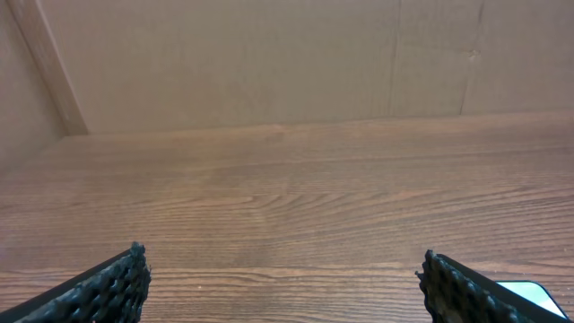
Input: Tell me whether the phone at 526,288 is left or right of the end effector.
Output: Right
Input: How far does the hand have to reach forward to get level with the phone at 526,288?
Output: About 6.6 cm
